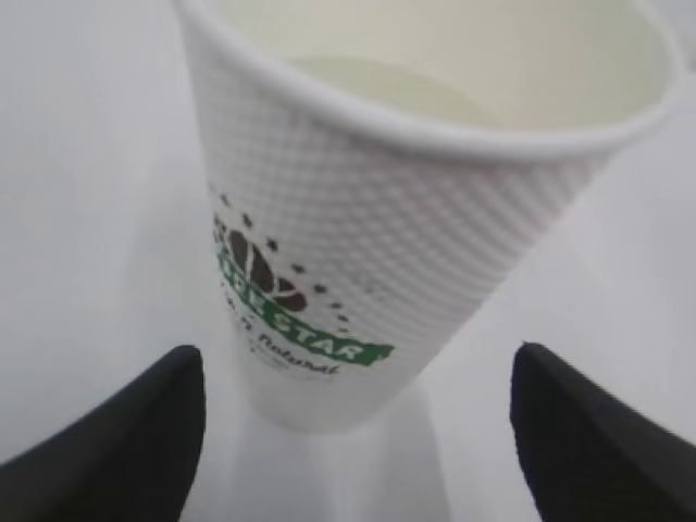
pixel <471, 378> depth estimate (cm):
17.2
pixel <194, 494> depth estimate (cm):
13.3
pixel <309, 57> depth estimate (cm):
13.4
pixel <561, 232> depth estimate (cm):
23.0
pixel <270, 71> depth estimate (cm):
7.8
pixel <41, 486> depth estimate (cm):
6.7
